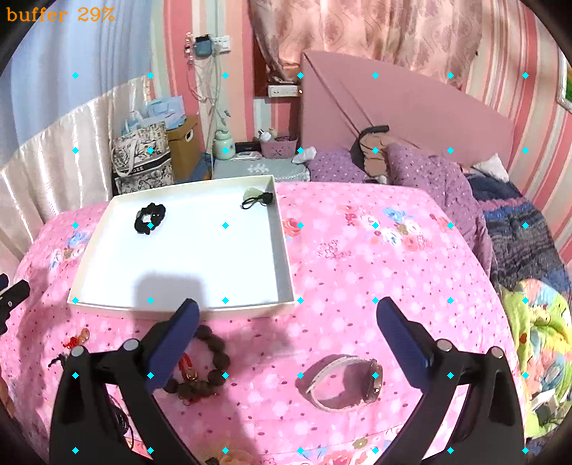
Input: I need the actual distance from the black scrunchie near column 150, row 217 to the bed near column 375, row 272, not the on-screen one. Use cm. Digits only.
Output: 36.7
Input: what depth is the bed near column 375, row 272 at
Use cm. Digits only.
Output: 27.7
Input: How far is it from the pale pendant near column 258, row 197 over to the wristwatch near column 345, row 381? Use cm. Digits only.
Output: 29.6
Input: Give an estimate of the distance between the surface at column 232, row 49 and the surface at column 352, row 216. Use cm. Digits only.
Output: 102.1
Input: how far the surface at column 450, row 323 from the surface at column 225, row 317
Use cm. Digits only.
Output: 29.7
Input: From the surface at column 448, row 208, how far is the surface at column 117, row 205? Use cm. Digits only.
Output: 103.9
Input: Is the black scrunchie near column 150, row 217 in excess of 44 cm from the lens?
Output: no
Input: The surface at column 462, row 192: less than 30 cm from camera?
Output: no
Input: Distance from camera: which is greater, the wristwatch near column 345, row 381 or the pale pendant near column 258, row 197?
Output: pale pendant
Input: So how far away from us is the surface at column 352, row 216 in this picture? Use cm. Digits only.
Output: 34.8
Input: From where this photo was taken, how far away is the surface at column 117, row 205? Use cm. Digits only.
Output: 34.9
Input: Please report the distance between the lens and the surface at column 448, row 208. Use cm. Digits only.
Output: 69.1
